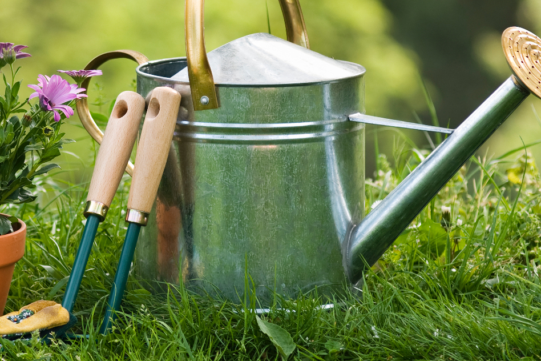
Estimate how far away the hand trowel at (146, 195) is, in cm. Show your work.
Edge pixels: (166, 86), (104, 334)
Real span ≈ 24.8 cm
Span in the image = √((166 − 104)² + (334 − 86)²) = 256 px
Focal length ≈ 3180 px
Depth = focal length × real span / span in the image = 3180 × 24.8 / 256 = 308.1 cm
